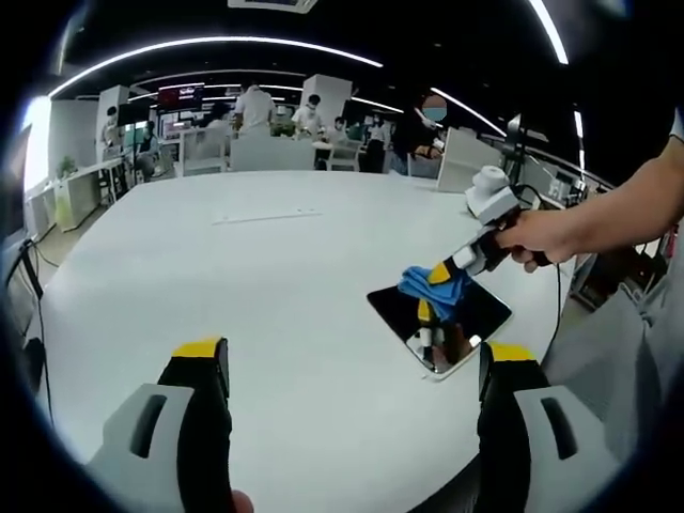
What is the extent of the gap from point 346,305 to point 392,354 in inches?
4.04

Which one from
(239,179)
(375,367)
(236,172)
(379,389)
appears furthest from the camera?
(236,172)

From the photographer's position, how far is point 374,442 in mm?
156

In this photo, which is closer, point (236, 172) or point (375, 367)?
point (375, 367)

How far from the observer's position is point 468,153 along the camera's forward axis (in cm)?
111.8

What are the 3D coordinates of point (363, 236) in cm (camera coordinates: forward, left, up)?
(54.3, -3.2, 4.7)

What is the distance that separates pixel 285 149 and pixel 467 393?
1.388 m

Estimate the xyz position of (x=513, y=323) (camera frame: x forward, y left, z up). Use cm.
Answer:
(31.2, -28.9, -11.8)

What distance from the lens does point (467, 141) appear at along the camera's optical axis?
1063 millimetres

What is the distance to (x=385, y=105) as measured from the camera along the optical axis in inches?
176.60

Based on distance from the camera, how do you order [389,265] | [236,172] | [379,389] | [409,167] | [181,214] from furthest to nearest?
[409,167]
[236,172]
[181,214]
[389,265]
[379,389]

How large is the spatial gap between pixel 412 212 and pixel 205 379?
2.587 ft

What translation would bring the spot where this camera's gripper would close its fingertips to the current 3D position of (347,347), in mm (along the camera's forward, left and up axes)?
(134, 1, -60)

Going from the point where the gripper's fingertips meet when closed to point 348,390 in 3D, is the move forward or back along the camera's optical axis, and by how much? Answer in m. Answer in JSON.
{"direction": "forward", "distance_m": 0.082}

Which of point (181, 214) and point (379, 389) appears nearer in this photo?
point (379, 389)

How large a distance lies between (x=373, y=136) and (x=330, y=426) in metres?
4.786

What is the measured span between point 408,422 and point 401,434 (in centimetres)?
1.6

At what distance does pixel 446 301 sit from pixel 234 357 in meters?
0.301

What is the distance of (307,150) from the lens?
128.6 cm

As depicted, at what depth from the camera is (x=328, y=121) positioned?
4307mm

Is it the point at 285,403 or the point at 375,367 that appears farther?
the point at 375,367

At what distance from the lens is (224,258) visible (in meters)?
0.390

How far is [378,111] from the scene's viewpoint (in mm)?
4535

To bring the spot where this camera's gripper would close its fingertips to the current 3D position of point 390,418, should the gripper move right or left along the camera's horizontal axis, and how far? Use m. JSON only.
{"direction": "right", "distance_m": 0.042}

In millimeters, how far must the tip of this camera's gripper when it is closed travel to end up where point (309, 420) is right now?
121

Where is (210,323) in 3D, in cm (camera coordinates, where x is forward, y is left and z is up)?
(25.1, 18.8, -9.0)

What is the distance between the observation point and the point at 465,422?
0.170 metres
